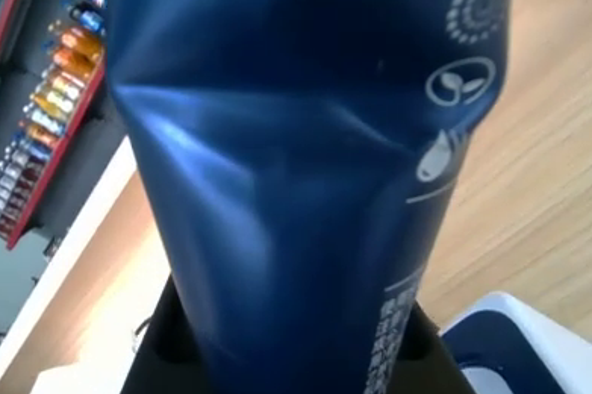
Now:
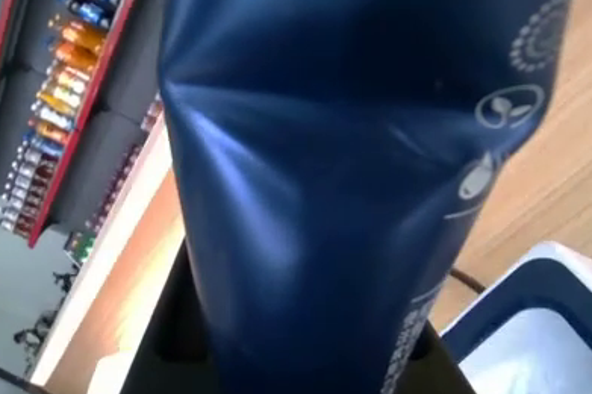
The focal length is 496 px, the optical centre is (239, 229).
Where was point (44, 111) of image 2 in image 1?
[36, 114]
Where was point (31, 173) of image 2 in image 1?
[16, 174]
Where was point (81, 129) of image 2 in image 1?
[71, 135]
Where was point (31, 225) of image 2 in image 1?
[11, 226]
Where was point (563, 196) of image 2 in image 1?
[524, 239]
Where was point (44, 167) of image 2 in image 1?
[31, 170]
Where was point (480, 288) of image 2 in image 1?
hidden
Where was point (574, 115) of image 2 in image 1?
[542, 157]
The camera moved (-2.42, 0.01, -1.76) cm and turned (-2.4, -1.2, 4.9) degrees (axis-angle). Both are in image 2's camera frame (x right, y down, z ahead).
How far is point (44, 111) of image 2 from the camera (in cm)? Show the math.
Same point in image 1: (36, 114)
Lens distortion: small
With the camera's turn undone = (36, 114) rotated by (2.4, 1.2, -4.9) degrees = (36, 110)
Shift in x = 36 - 44 = -8 px, too small to triangulate
Depth: about 203.2 cm
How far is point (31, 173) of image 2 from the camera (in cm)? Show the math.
Same point in image 1: (16, 174)
Lens distortion: small
With the camera's turn undone = (16, 174) rotated by (2.4, 1.2, -4.9) degrees = (23, 172)
Shift in x = 23 - 31 = -8 px, too small to triangulate
Depth: about 212.1 cm
